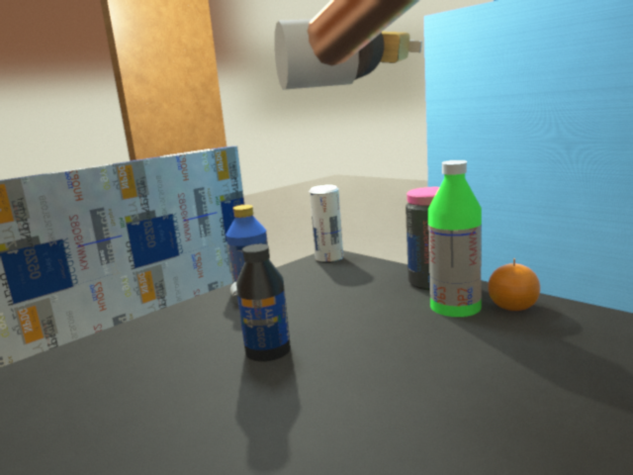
Estimate how far from the lens the spot at (x=424, y=286) is. Answer in centimeters. Just the number.
Answer: 72.8
Compare the depth of the bottle at (x=262, y=306) and the spot at (x=47, y=315); which is closer to the camera?
Answer: bottle at (x=262, y=306)
What distance separates the can at (x=326, y=224) from the camera? Answer in centimeters. Just the number.
Answer: 87.0
Can you tell how far the spot at (x=266, y=336) is from the camera? Answer in centimeters. Just the number.
Answer: 56.2
